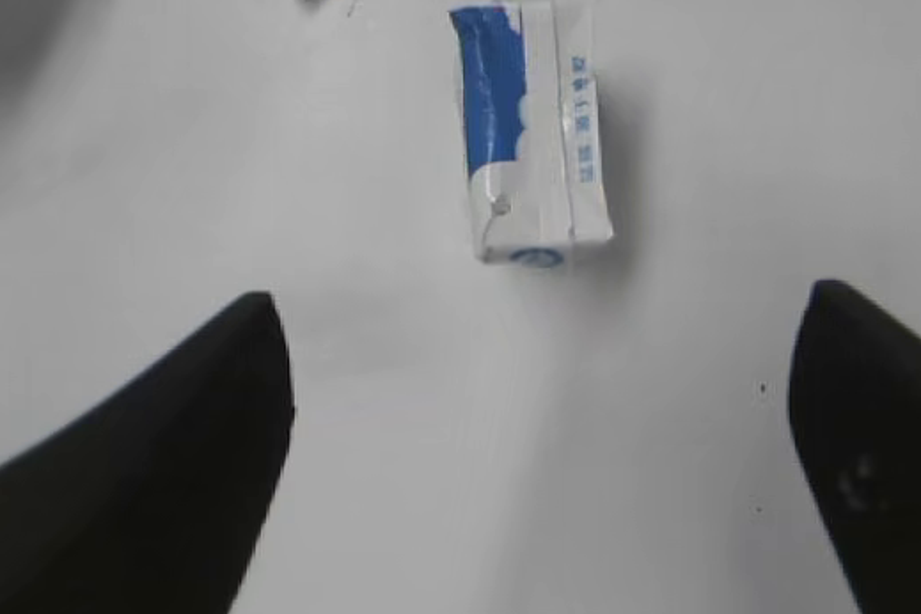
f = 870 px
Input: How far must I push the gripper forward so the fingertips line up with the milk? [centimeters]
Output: 9.8
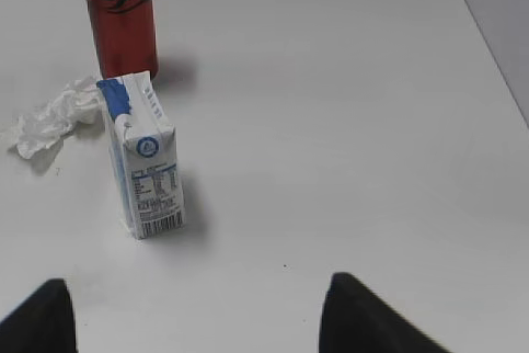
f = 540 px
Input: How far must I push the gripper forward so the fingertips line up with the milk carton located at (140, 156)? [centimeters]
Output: 21.6
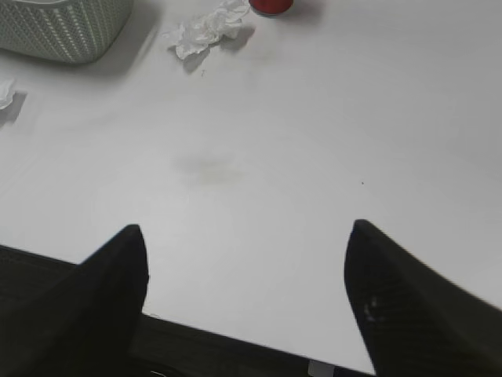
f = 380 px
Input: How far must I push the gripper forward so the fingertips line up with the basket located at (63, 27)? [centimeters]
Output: 27.7
